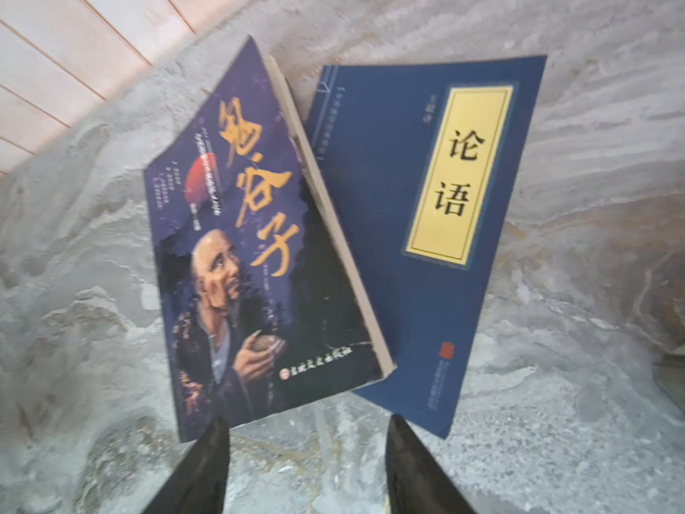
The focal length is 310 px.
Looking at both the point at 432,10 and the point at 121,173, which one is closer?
the point at 432,10

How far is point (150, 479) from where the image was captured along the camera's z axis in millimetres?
211

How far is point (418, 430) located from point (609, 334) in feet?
0.322

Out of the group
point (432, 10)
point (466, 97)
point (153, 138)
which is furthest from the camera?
point (153, 138)

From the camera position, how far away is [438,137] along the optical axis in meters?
0.183

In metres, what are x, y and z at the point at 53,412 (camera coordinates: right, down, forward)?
(-0.271, 0.136, 0.256)

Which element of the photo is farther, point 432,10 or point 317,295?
point 432,10

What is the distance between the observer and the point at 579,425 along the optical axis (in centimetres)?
15.1

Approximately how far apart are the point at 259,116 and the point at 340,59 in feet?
0.266

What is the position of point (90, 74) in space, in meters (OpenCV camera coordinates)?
(-0.286, -0.192, 0.318)

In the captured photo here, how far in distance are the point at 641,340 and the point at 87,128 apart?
49.5 centimetres

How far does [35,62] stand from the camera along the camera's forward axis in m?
0.292

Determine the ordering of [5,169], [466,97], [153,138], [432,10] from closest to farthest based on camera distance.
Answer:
[466,97] → [432,10] → [153,138] → [5,169]

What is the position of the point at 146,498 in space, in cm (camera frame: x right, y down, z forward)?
(-14.5, 16.6, 20.9)

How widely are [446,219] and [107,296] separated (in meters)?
0.294

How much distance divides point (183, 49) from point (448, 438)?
1.254 ft

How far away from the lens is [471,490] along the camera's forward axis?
0.157 metres

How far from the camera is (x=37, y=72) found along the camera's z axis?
0.300 metres

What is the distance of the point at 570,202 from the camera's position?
0.169m

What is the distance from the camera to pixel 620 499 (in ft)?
0.467

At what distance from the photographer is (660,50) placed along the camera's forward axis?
0.562 feet

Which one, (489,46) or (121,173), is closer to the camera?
(489,46)

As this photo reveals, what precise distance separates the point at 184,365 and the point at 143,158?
7.83 inches
